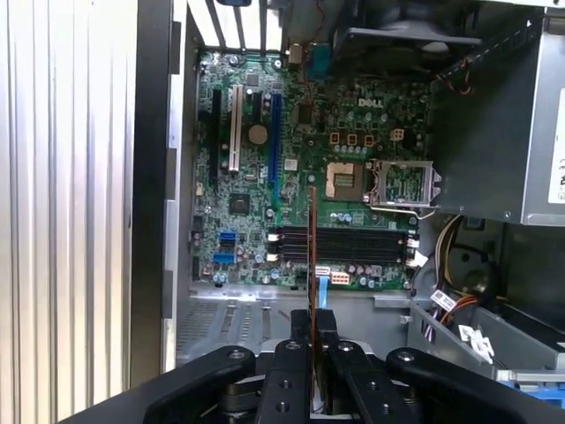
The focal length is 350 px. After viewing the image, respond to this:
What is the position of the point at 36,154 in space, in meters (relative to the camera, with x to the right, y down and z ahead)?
(-0.264, -0.066, 0.370)

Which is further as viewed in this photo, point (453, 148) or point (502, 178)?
point (453, 148)

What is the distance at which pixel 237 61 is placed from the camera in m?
0.355

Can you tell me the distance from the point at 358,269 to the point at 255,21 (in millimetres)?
257

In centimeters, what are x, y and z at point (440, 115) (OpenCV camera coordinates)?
(16.5, -10.5, 36.4)

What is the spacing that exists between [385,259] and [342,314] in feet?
0.276

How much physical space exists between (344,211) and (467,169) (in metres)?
0.125

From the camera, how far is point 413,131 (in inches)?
14.70

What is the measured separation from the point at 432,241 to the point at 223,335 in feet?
0.825

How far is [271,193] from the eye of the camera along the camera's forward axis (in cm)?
37.1

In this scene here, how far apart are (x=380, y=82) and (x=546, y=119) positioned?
0.171 m

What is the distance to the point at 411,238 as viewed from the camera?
36.9cm

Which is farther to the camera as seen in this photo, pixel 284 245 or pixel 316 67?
pixel 284 245

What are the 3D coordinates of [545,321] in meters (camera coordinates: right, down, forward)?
(0.241, 0.097, 0.317)

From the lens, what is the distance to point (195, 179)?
1.197 ft

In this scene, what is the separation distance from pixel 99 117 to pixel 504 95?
0.380m

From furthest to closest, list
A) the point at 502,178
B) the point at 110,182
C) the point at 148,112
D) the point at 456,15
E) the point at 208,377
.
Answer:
the point at 110,182 > the point at 502,178 > the point at 456,15 > the point at 148,112 > the point at 208,377

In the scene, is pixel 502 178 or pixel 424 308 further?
pixel 424 308

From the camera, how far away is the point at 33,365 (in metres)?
0.394

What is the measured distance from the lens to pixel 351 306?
40.5 centimetres

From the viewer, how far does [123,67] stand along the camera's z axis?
0.365 m

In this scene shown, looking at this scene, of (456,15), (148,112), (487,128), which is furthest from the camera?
(487,128)

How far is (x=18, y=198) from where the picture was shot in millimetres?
376
